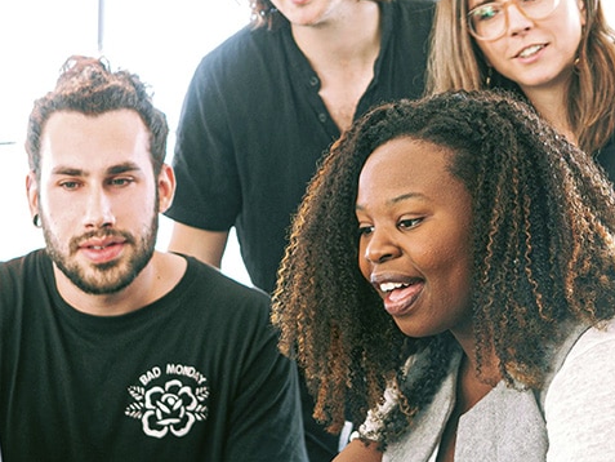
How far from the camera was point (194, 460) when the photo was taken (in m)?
2.17

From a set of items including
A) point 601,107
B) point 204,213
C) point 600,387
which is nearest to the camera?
point 600,387

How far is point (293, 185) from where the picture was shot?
96.4 inches

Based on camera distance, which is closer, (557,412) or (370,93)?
(557,412)

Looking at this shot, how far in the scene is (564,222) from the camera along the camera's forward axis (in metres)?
1.58

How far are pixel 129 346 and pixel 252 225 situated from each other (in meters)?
0.38

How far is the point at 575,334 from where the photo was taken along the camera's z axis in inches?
58.8

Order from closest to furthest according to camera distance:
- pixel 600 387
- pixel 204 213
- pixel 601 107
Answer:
pixel 600 387
pixel 601 107
pixel 204 213

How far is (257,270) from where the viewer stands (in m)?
2.54

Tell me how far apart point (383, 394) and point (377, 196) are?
27 centimetres

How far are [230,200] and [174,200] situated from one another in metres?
0.11

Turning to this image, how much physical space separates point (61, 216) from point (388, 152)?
2.72 ft

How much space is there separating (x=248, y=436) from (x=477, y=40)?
745 mm

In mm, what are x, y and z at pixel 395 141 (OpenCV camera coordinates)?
(112, -114, 1698)

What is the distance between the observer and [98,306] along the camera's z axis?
7.56 feet

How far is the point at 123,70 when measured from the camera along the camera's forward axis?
2.50m

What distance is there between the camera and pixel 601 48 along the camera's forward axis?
2.17 metres

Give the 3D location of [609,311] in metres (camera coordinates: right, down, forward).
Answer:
(0.34, 0.09, 1.49)

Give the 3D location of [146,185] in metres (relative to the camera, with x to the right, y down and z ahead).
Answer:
(-0.28, -0.08, 2.34)

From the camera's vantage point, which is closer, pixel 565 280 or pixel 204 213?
pixel 565 280

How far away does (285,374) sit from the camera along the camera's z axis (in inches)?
86.9

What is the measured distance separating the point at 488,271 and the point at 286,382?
2.28 feet

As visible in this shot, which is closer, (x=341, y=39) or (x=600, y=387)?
(x=600, y=387)
